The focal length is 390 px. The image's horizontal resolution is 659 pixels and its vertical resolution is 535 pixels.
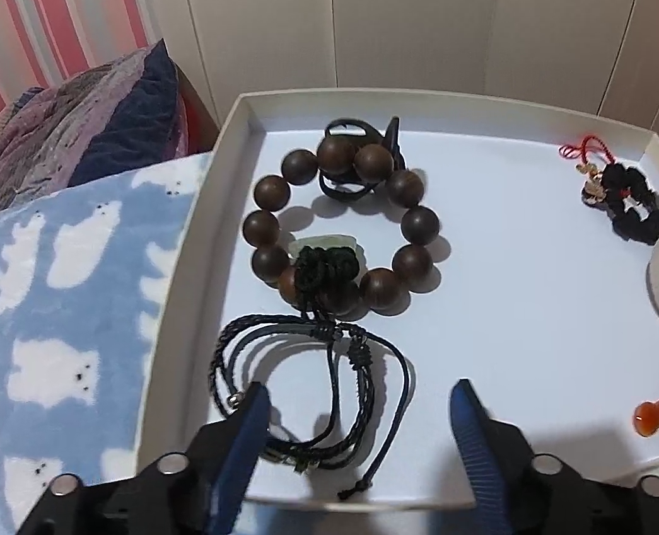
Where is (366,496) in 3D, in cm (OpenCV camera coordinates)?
(1.4, 9.3, 13.9)

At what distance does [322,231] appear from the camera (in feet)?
0.717

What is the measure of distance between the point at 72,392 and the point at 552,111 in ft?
1.174

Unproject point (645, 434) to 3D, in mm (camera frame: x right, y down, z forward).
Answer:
(157, 81, 133)

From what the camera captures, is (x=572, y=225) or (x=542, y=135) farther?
(x=542, y=135)

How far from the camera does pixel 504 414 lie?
15.4cm

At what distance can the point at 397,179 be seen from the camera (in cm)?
18.6

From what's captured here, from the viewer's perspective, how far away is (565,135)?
251 millimetres

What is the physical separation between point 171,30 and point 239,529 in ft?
3.197

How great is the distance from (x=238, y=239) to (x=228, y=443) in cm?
15.1

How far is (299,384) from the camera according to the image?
169mm

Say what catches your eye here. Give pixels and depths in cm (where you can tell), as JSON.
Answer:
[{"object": "black braided cord bracelet", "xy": [308, 390]}, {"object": "dark wooden bead bracelet", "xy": [340, 226]}, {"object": "white tray", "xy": [207, 245], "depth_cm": 19.9}]

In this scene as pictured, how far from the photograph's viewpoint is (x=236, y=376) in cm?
17.3

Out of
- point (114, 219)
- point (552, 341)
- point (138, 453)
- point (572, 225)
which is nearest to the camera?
point (138, 453)

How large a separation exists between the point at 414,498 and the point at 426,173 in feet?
0.623

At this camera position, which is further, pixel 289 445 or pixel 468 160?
pixel 468 160

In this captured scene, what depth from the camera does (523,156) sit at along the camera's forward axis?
0.251m

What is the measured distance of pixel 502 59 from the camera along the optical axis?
2.817ft
